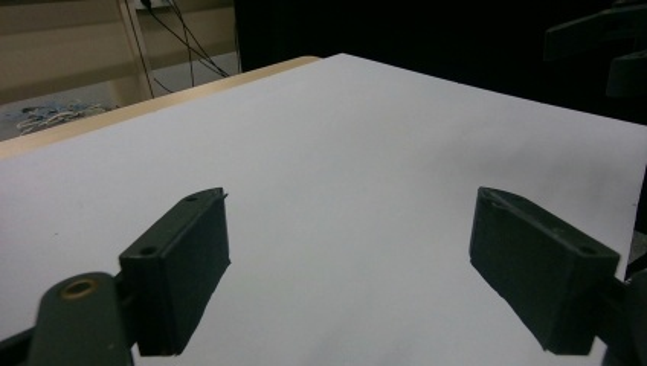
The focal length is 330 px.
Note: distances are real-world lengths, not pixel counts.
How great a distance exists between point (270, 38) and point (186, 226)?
1484 millimetres

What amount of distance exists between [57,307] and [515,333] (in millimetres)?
229

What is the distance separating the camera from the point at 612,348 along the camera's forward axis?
64mm

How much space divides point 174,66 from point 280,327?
5.430 ft

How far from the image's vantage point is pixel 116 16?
131.5 cm

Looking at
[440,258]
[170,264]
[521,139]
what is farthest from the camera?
[521,139]

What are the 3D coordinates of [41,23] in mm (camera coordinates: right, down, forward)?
(-1004, -570, 1172)

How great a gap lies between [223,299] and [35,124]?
2076 mm

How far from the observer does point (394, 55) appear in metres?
1.116

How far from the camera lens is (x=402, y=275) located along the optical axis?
0.768 feet

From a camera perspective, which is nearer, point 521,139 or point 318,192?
point 318,192

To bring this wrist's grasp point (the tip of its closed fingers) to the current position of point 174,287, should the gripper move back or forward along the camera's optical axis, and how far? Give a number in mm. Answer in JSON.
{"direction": "back", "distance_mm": 45}

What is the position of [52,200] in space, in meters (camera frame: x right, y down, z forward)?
(-0.237, 0.015, 0.287)

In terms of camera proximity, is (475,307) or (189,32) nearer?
(475,307)

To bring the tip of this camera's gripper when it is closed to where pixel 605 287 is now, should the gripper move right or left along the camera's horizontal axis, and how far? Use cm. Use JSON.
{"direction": "right", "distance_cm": 4.7}

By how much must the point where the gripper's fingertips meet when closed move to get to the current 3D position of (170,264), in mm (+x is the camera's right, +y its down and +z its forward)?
(-41, 9, -46)

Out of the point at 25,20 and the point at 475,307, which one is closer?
the point at 475,307

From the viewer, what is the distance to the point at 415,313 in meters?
0.210

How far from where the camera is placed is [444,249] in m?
0.256

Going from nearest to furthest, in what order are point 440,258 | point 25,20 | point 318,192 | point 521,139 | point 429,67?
point 440,258, point 318,192, point 521,139, point 429,67, point 25,20

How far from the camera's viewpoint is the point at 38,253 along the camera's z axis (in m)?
0.239

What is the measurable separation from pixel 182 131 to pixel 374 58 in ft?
3.091

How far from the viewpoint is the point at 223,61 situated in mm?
1705

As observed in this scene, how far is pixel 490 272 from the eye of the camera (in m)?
0.092

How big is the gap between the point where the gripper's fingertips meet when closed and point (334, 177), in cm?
21.4

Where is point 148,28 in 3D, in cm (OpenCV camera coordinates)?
(-75.3, -66.8, 141.2)

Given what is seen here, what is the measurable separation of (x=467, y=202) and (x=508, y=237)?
0.768 ft
